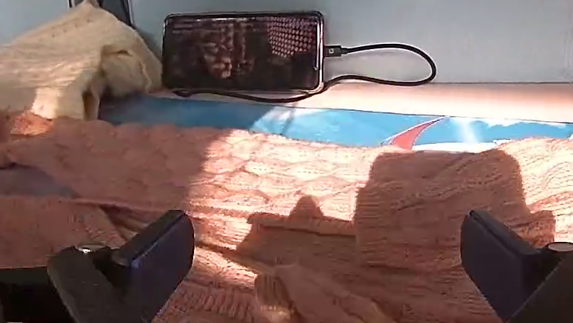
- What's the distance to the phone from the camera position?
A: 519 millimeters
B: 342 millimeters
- A
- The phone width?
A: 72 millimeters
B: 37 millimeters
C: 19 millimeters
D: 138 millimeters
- A
